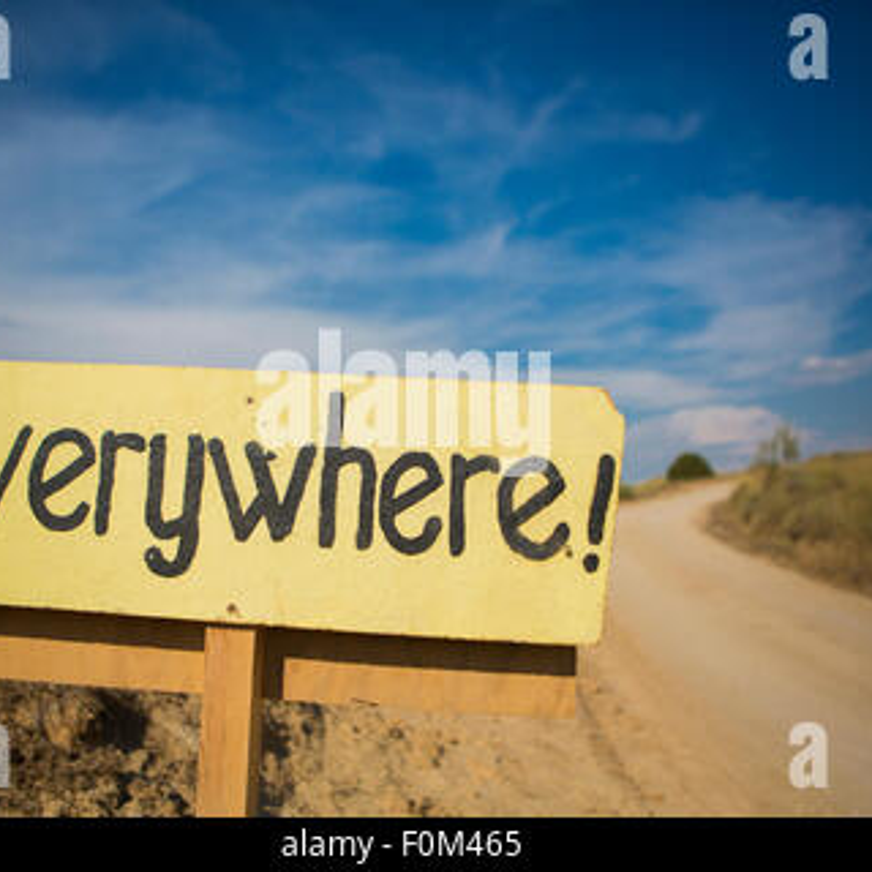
Q: In the real world, how wide is the wooden stake at (230, 723)? In cm, please.
A: 4.6
